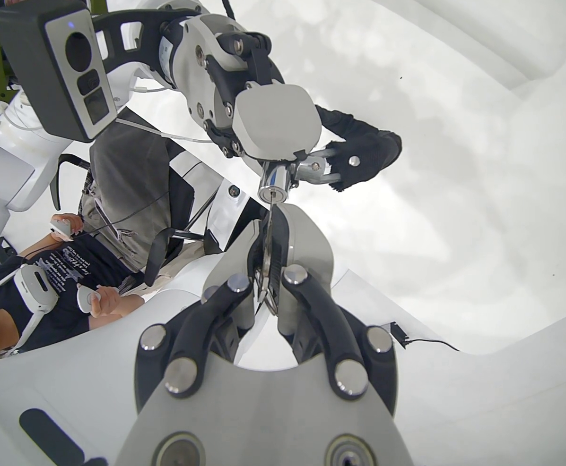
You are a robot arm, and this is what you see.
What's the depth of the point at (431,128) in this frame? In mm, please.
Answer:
Maybe 311mm.
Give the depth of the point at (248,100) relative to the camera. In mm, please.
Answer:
120mm.
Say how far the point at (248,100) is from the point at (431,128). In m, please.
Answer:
It's about 0.310m.
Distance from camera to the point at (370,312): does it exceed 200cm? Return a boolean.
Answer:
false
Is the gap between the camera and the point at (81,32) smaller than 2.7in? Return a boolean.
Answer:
false
